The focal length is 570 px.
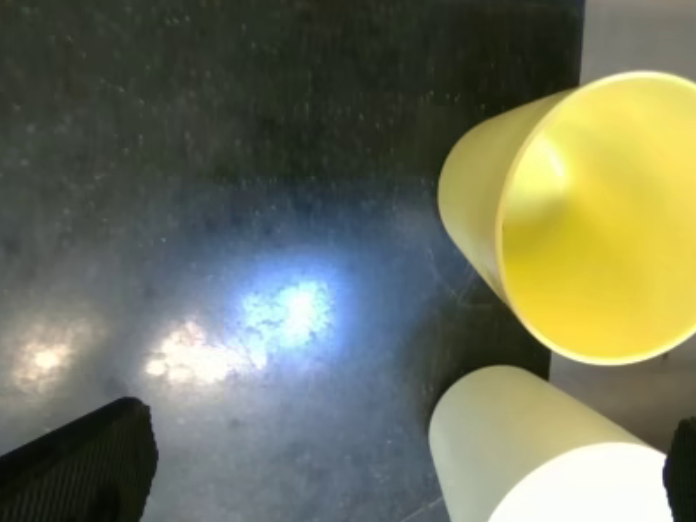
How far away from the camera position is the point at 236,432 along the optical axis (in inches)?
8.92

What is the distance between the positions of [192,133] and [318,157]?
0.146ft

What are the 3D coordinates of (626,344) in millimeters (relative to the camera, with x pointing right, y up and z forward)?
(80, -24, 159)

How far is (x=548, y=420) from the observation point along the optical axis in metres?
0.18

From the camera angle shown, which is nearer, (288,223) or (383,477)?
(288,223)

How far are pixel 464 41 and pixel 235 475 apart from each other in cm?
19.1

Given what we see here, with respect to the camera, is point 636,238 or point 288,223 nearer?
point 636,238

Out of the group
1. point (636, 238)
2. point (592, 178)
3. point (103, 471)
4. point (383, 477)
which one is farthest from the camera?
point (383, 477)

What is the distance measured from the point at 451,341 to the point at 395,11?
0.13 m

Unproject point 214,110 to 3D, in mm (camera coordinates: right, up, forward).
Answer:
(-46, 53, 203)

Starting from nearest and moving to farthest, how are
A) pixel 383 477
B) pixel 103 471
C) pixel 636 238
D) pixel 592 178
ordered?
pixel 103 471, pixel 636 238, pixel 592 178, pixel 383 477

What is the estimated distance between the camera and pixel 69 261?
204 mm

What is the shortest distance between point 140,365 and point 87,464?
0.14m

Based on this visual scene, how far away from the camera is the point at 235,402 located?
22.4cm

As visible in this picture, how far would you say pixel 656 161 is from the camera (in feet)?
0.58

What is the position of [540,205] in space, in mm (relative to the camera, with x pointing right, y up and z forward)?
(78, 22, 227)

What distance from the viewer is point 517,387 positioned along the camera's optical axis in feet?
0.71

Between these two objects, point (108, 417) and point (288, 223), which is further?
point (288, 223)

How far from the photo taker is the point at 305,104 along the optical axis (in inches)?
8.19

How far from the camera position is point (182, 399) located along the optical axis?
0.22m

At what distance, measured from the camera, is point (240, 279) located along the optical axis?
0.22 m

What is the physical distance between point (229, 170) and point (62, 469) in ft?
0.48

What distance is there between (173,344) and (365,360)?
7.4 cm
